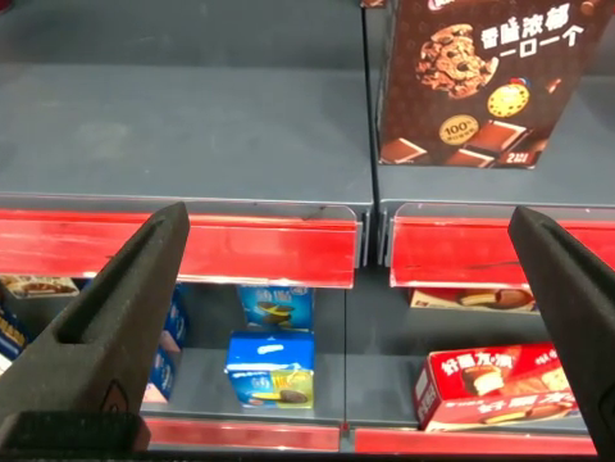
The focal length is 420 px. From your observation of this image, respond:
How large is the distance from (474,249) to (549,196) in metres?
0.049

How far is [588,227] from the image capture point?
209 mm

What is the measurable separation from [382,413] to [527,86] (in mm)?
434

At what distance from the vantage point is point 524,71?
187mm

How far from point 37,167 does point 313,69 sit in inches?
7.34

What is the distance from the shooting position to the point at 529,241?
0.364 ft

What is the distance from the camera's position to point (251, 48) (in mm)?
323

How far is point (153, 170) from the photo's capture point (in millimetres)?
241

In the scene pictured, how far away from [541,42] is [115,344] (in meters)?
0.197

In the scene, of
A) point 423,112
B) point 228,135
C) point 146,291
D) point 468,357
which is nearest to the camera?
point 146,291

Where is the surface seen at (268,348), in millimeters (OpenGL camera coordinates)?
(-40, -122, -438)

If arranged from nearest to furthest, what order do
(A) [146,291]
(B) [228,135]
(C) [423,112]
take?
1. (A) [146,291]
2. (C) [423,112]
3. (B) [228,135]

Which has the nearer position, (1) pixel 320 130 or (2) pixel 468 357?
(1) pixel 320 130

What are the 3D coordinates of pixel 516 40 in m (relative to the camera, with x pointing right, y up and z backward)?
(0.090, 0.082, -0.177)

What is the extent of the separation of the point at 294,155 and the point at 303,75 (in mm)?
86

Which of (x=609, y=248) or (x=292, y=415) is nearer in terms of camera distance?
(x=609, y=248)

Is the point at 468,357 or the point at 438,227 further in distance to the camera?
the point at 468,357

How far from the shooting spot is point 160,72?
12.00 inches

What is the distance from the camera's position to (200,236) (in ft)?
0.734

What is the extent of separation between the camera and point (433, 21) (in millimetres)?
174

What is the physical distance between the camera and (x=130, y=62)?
31.5 centimetres

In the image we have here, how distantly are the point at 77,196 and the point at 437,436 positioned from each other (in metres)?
0.468

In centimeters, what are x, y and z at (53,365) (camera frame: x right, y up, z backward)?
(-4.3, -2.2, -7.2)
